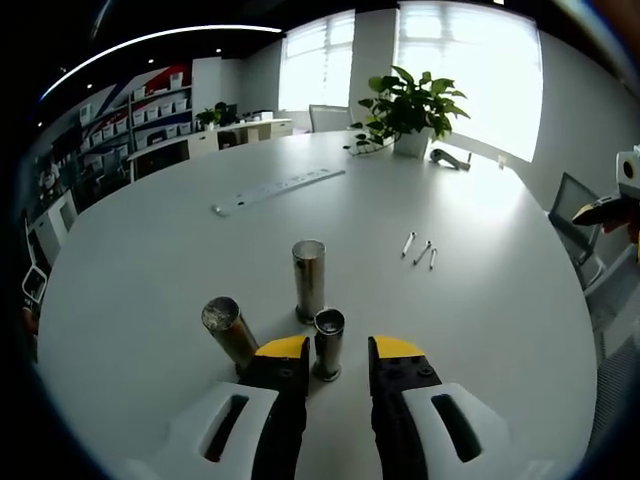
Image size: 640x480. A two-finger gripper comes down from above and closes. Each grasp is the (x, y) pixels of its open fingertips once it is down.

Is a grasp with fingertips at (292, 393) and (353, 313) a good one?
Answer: Yes

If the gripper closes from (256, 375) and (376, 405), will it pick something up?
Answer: No

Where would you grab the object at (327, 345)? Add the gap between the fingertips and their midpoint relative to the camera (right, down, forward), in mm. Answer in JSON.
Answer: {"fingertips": [[294, 348], [359, 353]], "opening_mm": 35, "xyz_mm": [-5, 57, 103]}

